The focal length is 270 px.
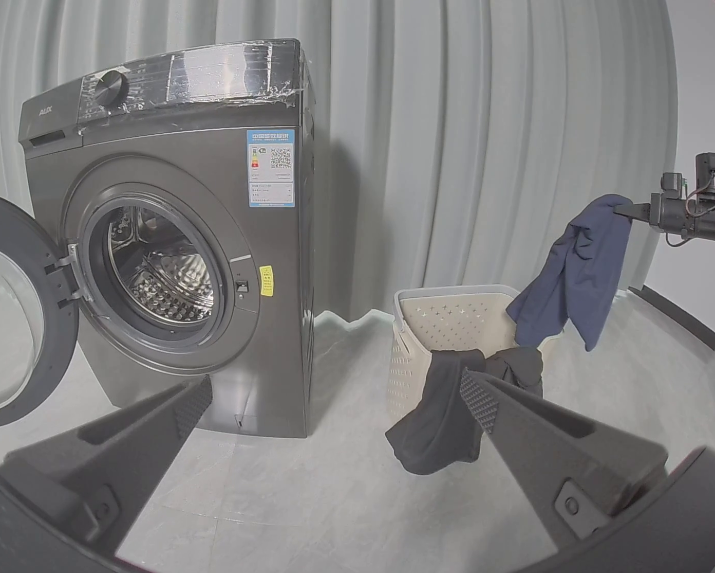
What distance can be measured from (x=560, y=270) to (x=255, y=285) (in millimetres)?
611

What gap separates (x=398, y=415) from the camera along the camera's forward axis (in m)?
0.671

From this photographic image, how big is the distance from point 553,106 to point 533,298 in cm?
87.9

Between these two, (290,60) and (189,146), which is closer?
(290,60)

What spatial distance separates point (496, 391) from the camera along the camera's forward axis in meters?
0.085

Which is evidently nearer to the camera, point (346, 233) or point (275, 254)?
point (275, 254)

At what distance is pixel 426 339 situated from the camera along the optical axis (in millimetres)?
782

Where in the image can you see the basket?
[443, 324]

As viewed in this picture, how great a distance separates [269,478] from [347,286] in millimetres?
702

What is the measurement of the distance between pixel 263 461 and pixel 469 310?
0.683 metres

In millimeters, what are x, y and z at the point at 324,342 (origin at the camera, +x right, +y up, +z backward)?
(-126, -221, -1044)

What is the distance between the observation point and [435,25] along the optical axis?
2.015ft

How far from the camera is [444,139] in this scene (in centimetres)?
87.4

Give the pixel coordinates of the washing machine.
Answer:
(187, 241)

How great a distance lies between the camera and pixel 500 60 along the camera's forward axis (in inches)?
28.61

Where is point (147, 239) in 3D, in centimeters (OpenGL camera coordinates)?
(-63.8, 12.3, -65.7)

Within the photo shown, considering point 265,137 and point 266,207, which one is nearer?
point 265,137

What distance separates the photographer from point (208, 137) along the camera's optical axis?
0.977 ft

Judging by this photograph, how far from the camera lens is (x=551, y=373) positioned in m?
0.904
